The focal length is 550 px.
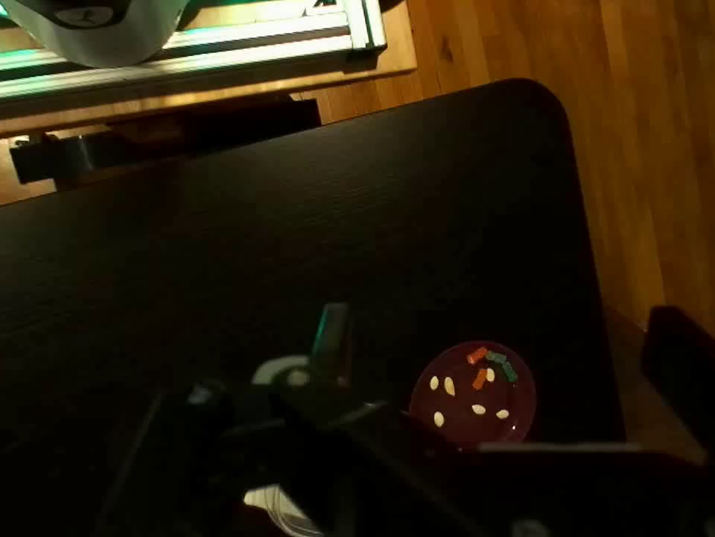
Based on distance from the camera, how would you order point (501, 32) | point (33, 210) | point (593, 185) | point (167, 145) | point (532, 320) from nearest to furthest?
point (33, 210), point (167, 145), point (532, 320), point (501, 32), point (593, 185)

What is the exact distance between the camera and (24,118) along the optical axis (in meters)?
0.582

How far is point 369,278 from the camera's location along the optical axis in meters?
0.686

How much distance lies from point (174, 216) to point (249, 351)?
0.179 meters

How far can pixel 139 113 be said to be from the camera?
61.5 centimetres

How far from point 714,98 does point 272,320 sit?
1736 mm

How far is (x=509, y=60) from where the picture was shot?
4.941ft

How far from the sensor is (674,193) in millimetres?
1716

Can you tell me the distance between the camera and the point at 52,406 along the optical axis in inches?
24.60

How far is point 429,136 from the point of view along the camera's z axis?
681mm

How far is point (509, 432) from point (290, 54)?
565mm

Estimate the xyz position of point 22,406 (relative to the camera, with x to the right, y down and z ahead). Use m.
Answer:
(-0.363, 0.150, 0.618)

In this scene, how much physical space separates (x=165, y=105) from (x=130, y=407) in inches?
13.52

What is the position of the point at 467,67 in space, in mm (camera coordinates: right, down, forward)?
(300, -547, 1475)

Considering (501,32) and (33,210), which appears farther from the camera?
(501,32)

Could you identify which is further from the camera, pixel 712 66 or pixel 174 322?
pixel 712 66

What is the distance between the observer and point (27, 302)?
60.6 cm

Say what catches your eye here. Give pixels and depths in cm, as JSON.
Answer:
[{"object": "round red dish", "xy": [457, 403], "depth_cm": 73.3}]
